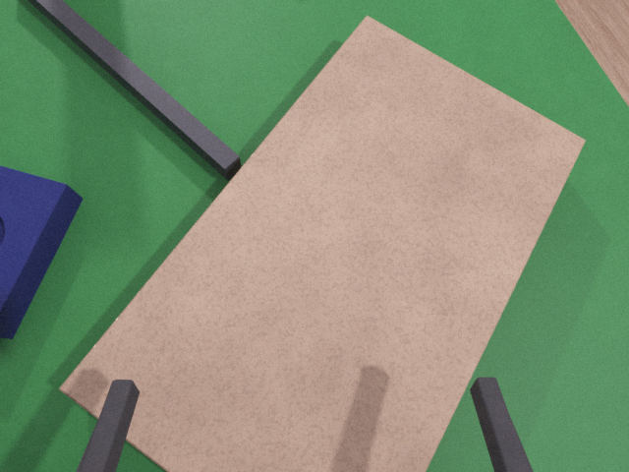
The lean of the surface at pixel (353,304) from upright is 90°.
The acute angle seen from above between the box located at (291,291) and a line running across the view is 57°.
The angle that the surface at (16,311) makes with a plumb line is 0°.
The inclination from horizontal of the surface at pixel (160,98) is 0°.
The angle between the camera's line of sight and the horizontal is 71°.
